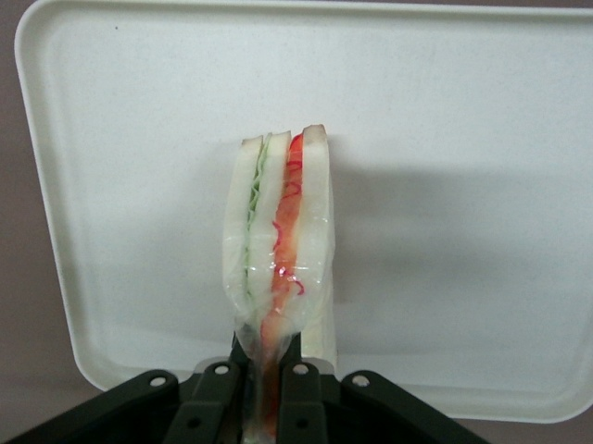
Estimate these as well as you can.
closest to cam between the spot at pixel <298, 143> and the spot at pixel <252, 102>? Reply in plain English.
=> From the camera's viewpoint, the closer of the spot at pixel <298, 143> and the spot at pixel <252, 102> is the spot at pixel <298, 143>.
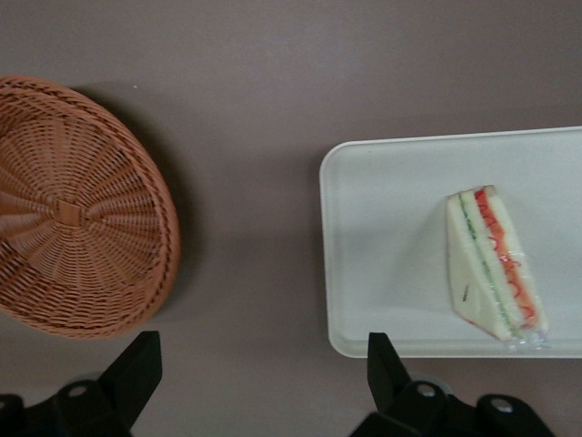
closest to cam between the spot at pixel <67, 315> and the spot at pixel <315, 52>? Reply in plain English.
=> From the camera's viewpoint, the closer of the spot at pixel <67, 315> and the spot at pixel <315, 52> is the spot at pixel <315, 52>.
